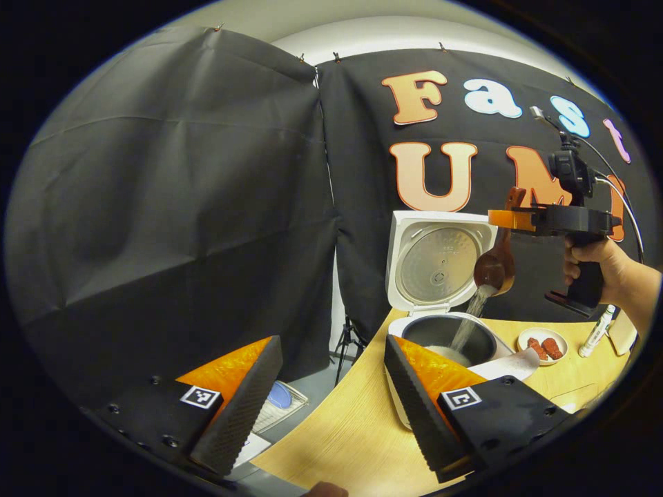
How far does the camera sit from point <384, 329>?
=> 663 mm, roughly.
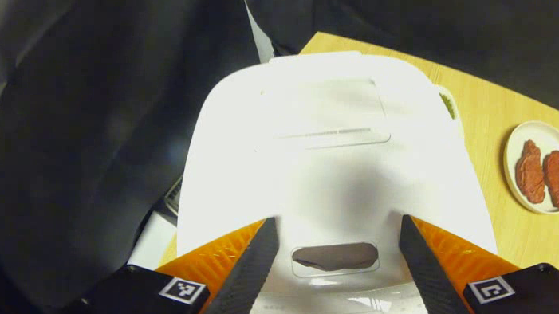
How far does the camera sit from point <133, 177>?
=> 685 mm, roughly.
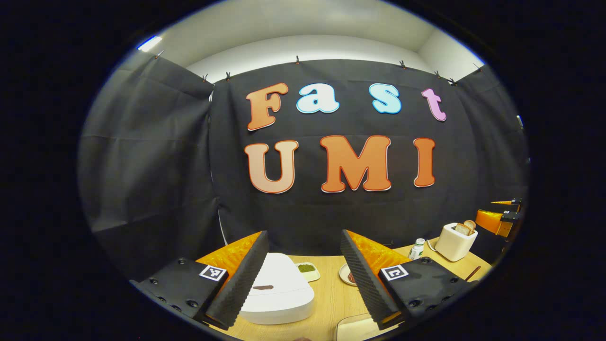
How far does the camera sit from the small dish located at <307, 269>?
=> 557 mm, roughly.
